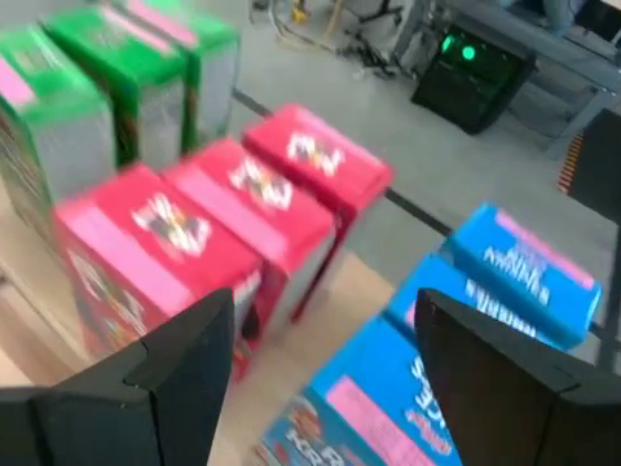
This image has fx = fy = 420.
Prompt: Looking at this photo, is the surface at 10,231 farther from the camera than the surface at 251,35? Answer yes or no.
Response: no

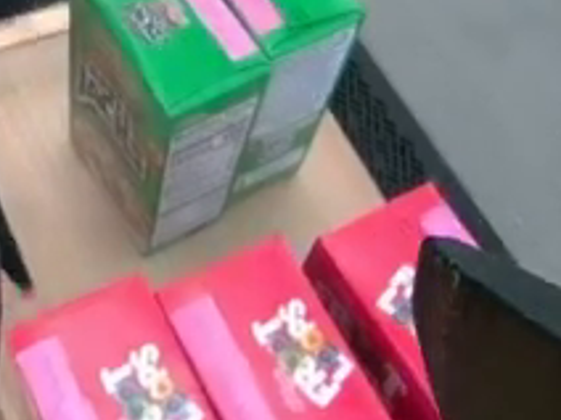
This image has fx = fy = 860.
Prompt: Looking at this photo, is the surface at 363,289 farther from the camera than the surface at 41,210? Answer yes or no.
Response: no

